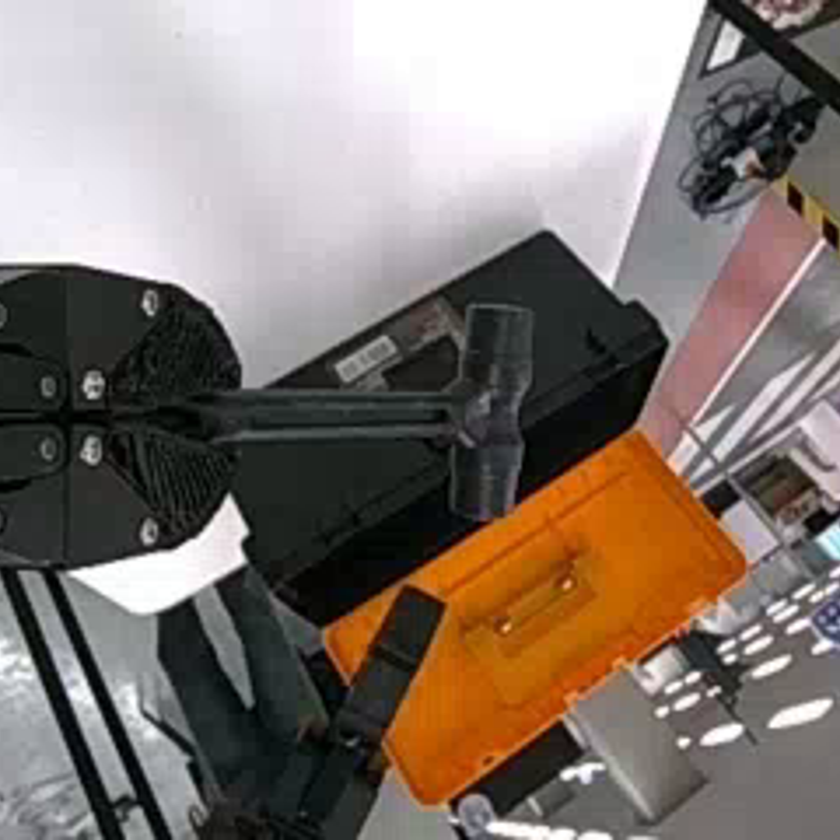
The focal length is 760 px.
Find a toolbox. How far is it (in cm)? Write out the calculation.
Location: (575, 586)
Endpoints: (484, 530), (587, 688)
Apparent size = sqrt((587 - 484)^2 + (688 - 530)^2) = 189 px
True size: about 17.4 cm
Distance = focal length * true size / apparent size = 760 * 17.4 / 189 = 70.0 cm
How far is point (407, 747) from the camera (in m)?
0.660
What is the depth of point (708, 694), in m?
8.909
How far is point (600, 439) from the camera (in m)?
0.727
